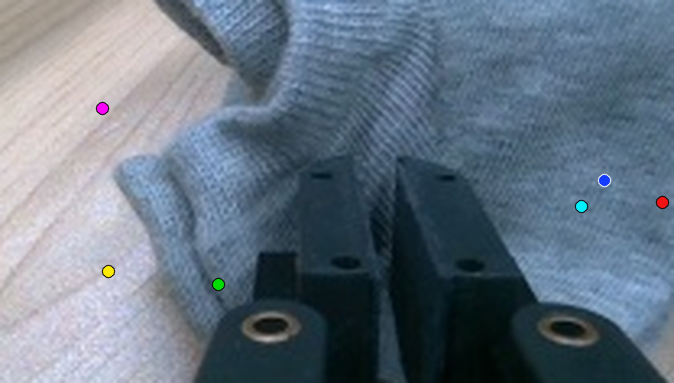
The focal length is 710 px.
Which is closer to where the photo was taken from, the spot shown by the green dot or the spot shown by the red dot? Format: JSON {"value": "spot shown by the green dot"}
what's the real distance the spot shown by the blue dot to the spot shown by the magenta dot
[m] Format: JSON {"value_m": 0.094}
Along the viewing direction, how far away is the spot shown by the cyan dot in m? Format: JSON {"value_m": 0.119}
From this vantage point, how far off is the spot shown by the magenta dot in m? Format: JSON {"value_m": 0.137}
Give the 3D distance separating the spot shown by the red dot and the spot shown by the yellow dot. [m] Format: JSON {"value_m": 0.094}
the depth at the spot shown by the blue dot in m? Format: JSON {"value_m": 0.121}
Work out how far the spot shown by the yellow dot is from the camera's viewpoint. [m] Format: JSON {"value_m": 0.118}
